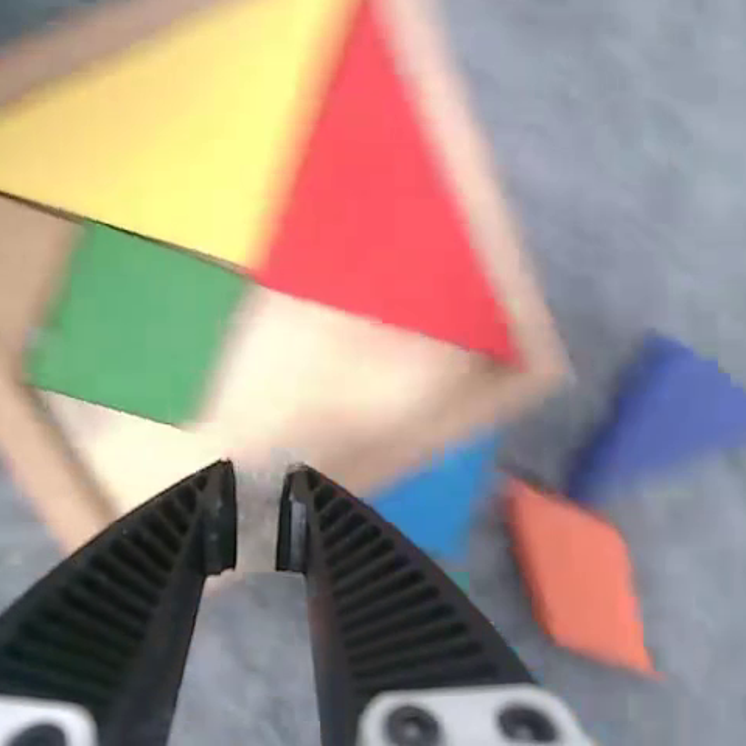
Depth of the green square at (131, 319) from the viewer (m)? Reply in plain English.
Looking through the camera, the green square at (131, 319) is about 0.147m away.
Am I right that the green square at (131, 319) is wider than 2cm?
yes
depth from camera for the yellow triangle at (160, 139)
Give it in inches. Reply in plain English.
The yellow triangle at (160, 139) has a depth from the camera of 5.6in.
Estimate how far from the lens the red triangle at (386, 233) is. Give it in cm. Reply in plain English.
Measured from the camera, the red triangle at (386, 233) is 15.5cm away.
